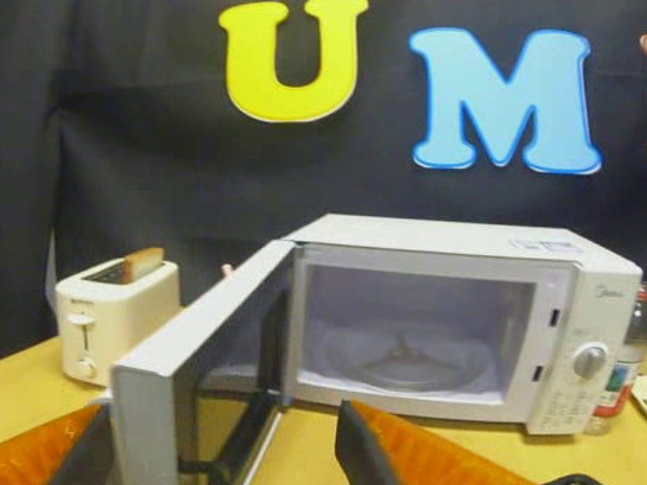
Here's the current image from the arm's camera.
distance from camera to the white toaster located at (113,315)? ~50.9 cm.
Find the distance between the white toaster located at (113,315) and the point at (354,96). ~60.3 cm.
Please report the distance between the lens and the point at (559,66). ~68.9 cm.
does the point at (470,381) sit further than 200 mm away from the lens Yes.
